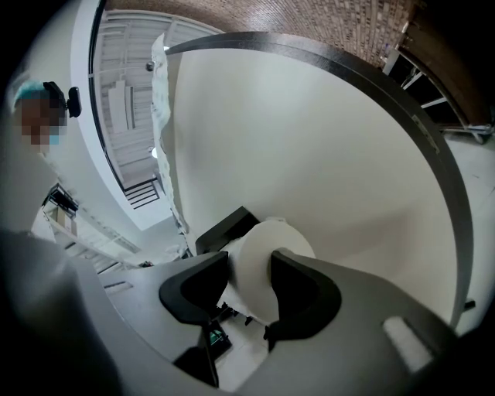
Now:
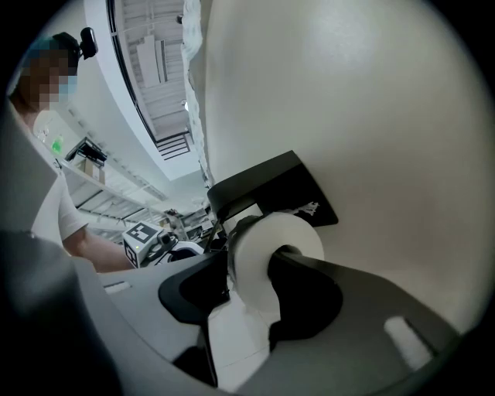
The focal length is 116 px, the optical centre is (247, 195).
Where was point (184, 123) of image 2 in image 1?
[151, 169]
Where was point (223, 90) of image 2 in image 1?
[190, 160]
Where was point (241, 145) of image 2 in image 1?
[209, 201]
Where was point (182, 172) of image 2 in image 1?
[153, 221]
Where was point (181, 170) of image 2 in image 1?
[152, 219]
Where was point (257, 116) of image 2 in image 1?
[217, 184]
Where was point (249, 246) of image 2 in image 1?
moved
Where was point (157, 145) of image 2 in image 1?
[125, 193]
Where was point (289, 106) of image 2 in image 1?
[234, 182]
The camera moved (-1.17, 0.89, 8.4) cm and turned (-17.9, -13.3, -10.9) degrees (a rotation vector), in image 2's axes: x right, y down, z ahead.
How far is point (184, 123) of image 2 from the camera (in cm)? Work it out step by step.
Match in image 1: (151, 169)
Lens distortion: too large to triangulate
Depth by eye ≈ 328.2 cm
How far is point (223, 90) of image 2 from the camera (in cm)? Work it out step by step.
Match in image 1: (190, 160)
Lens distortion: too large to triangulate
Depth by eye ≈ 19.2 cm
